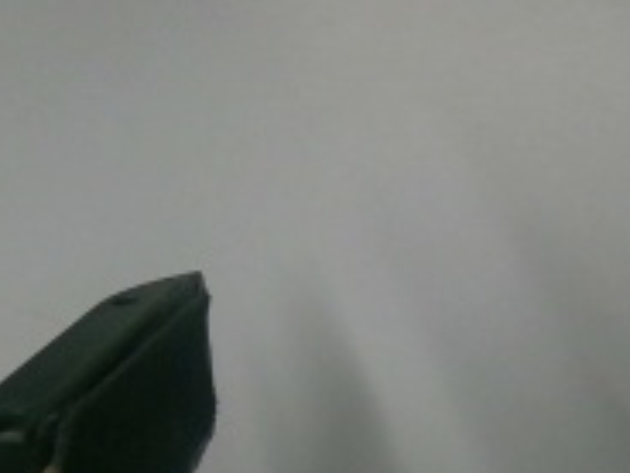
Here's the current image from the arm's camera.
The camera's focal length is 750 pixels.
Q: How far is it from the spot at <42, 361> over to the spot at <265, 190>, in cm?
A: 9.3
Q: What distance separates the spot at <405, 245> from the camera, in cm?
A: 15.3
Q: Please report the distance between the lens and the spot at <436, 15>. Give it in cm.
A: 18.7
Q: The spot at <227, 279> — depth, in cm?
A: 15.6
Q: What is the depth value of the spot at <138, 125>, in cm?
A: 18.4
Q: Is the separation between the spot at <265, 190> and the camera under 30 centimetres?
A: yes
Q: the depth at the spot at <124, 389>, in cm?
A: 7.7
